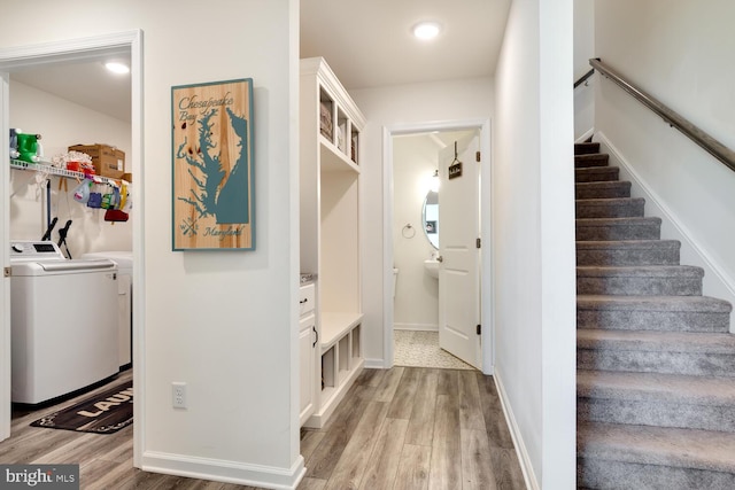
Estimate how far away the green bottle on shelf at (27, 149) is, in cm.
278.3
